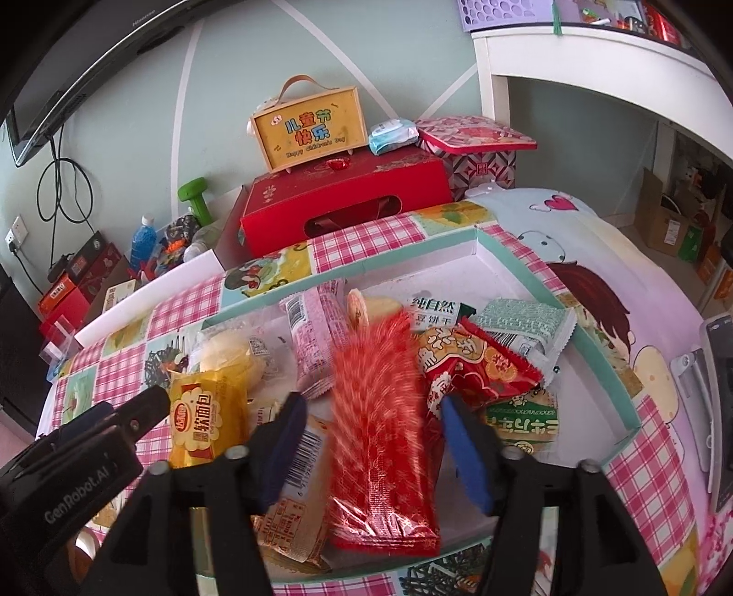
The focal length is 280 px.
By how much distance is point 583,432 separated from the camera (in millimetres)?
138

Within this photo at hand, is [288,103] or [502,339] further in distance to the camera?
[288,103]

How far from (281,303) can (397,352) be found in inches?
6.17

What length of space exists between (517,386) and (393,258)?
0.174 meters

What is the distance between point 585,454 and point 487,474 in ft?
0.426

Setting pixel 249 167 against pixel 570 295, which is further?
pixel 249 167

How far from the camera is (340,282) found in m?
0.249

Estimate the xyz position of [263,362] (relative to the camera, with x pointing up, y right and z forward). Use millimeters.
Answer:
(-29, -82, 201)

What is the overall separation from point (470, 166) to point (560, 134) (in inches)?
20.27

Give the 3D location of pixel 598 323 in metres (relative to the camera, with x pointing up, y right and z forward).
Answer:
(0.000, 0.192, 0.182)

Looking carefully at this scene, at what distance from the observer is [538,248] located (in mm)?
253

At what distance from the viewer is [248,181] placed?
55.2 centimetres

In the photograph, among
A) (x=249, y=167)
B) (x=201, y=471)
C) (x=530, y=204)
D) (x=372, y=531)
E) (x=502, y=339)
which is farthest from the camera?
(x=249, y=167)

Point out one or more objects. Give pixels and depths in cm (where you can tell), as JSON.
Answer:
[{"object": "shallow teal-rimmed box", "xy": [591, 353], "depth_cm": 15.1}, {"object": "red patterned packet", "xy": [380, 440], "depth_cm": 11.0}, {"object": "pink pack", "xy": [316, 339], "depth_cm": 19.5}, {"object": "white shelf", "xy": [596, 69]}, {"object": "round bun", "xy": [229, 358], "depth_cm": 19.5}, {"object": "phone", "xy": [719, 413]}]

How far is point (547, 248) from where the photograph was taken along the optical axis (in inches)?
9.84

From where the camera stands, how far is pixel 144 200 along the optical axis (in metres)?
0.482

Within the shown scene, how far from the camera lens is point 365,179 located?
0.389 metres

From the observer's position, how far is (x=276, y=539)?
4.10 inches
